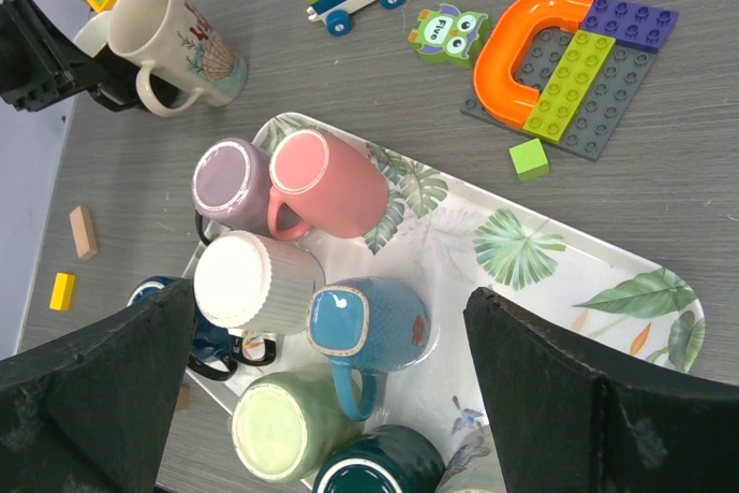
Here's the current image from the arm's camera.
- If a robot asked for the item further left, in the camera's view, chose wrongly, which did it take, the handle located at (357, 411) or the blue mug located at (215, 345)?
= the handle
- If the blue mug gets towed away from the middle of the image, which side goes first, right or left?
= left
